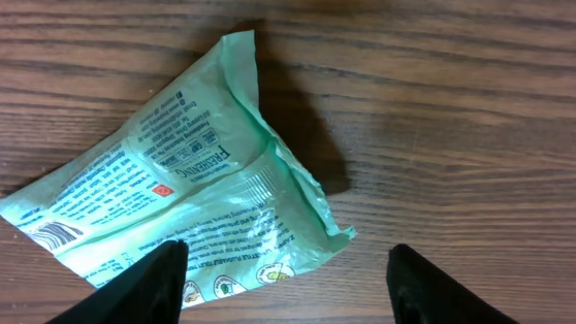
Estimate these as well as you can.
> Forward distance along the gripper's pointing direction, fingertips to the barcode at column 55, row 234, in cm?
about 3 cm
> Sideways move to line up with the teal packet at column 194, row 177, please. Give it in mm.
left by 31 mm
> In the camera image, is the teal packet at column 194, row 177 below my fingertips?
no
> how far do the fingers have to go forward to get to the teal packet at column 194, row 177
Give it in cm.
about 2 cm
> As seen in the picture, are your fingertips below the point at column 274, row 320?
no
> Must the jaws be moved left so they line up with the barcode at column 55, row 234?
yes
